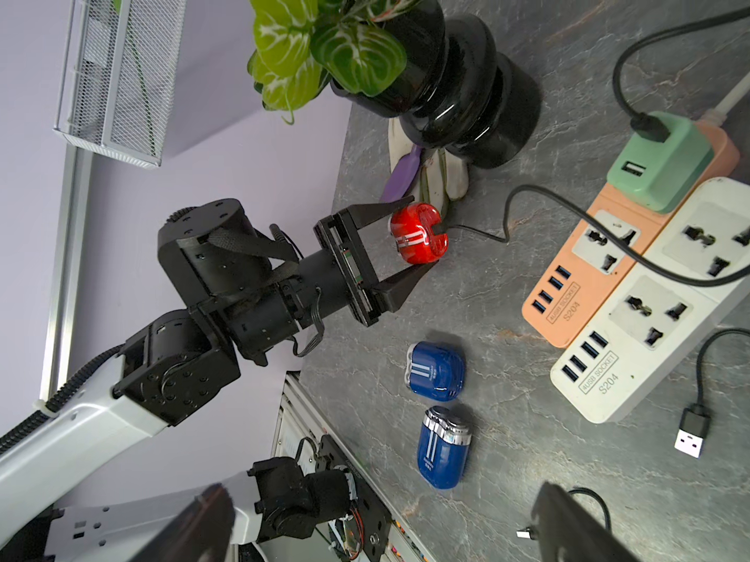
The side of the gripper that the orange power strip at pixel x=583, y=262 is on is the right.
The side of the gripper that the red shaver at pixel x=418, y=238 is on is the right.
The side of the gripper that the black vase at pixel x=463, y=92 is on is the right.
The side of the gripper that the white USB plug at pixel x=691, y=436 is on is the right.
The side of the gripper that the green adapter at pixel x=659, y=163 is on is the right.
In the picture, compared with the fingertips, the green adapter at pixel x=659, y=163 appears higher.
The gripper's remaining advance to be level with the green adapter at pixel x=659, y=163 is 6 in.
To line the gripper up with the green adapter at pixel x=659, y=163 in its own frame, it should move 6 in to the right and 3 in up.
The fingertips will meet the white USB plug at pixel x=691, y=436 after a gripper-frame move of 8 in to the right, 3 in down and 4 in forward.
